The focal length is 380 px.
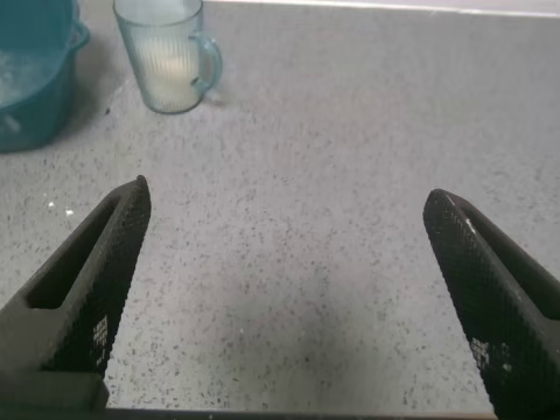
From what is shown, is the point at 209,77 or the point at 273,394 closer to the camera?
the point at 273,394

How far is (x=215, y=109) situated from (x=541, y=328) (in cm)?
40.2

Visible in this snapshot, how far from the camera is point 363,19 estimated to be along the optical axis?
1.877 feet

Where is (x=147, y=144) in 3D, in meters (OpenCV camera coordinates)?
(-0.140, -0.070, 0.392)

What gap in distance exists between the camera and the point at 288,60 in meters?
0.50

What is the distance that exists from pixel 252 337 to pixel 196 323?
0.149ft

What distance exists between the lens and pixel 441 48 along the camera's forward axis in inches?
21.52

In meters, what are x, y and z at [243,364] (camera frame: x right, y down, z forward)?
(-0.028, 0.115, 0.280)

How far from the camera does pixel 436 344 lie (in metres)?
0.30

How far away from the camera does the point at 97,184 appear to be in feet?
1.17

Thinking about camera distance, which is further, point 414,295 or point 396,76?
point 396,76

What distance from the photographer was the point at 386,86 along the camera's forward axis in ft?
1.59

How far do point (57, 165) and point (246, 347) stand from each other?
0.854ft

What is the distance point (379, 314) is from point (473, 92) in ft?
1.11

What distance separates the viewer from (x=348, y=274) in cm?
33.2

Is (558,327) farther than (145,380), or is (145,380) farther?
(145,380)

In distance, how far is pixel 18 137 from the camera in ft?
1.12

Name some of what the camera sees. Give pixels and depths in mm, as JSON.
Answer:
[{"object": "cup", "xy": [165, 53], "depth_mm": 354}]
